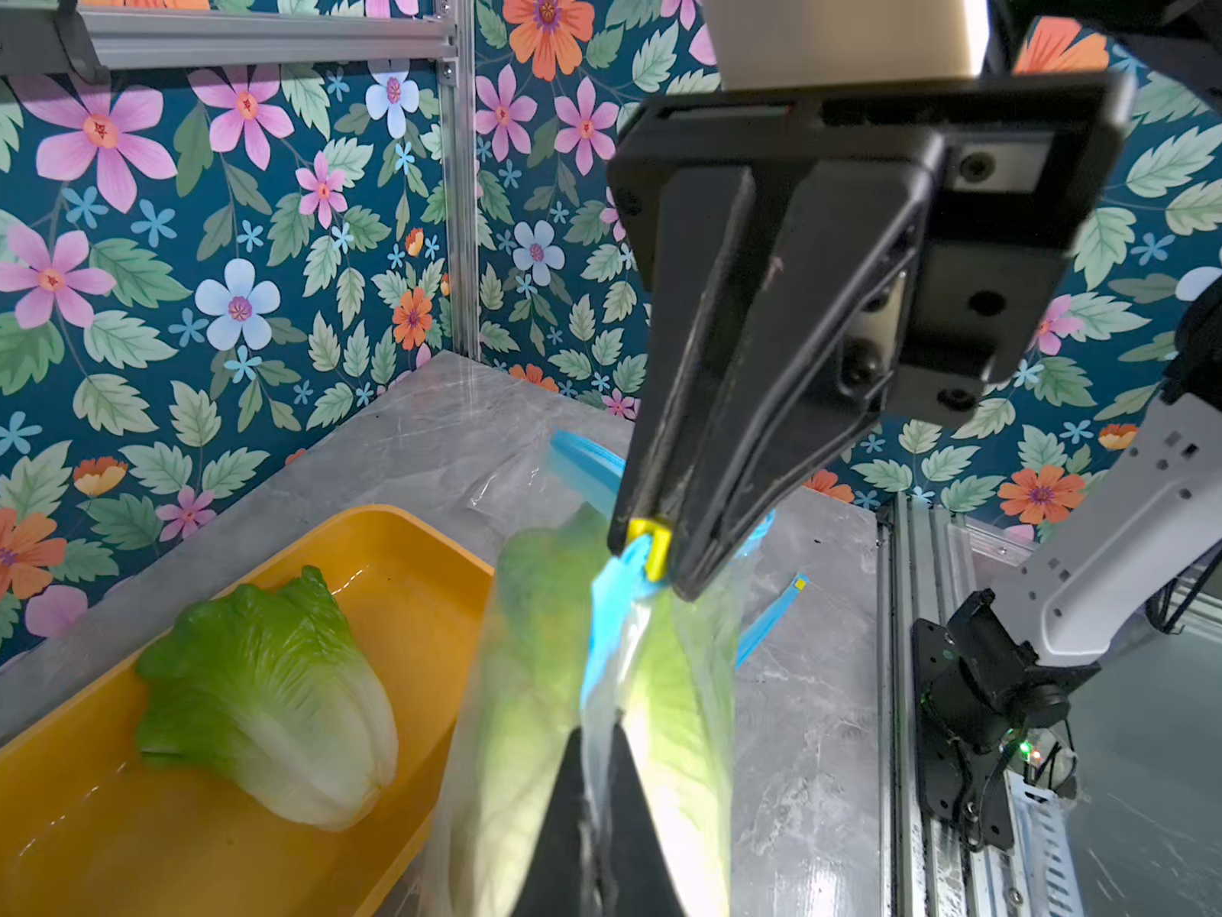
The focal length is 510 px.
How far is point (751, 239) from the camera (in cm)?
10.3
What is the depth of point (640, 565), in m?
0.099
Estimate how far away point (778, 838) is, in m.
0.411
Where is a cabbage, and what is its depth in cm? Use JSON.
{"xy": [266, 704], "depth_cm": 34.6}
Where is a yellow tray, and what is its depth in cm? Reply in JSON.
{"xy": [68, 829], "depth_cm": 35.0}
